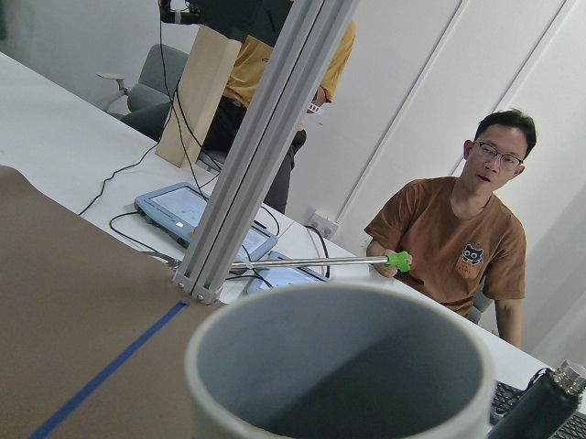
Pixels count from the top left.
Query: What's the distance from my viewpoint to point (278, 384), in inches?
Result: 6.0 in
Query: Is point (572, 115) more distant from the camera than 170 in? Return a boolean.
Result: False
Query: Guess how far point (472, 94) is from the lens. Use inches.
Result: 86.5 in
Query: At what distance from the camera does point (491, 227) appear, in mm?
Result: 1478 mm
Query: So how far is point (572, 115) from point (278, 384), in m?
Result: 2.482 m
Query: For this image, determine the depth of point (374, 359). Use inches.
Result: 6.0 in
